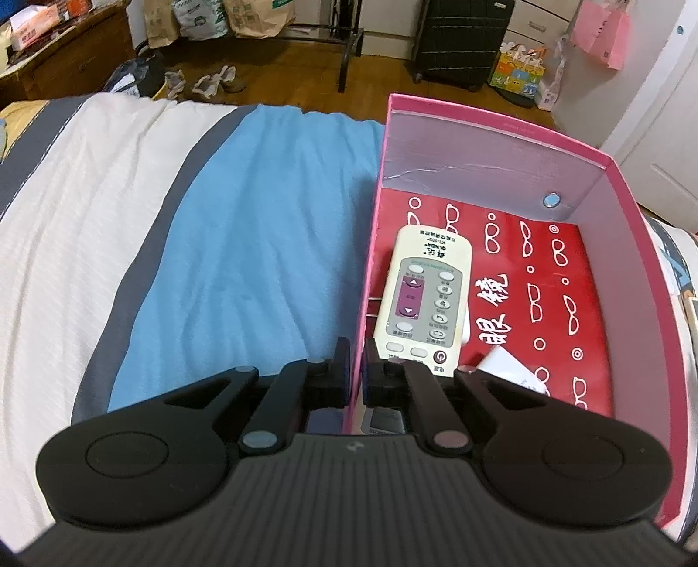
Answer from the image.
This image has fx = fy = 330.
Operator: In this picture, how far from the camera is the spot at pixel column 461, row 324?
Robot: 18.5 centimeters
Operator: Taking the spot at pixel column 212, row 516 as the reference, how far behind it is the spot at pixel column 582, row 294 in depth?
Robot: 18.3 centimeters
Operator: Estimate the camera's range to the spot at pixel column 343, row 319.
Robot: 22.8 centimeters
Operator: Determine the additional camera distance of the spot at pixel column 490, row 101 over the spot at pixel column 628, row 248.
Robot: 106.9 centimeters
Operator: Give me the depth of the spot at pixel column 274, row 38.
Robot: 109.1 centimeters
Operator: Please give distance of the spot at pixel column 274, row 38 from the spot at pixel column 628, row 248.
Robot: 142.0 centimeters
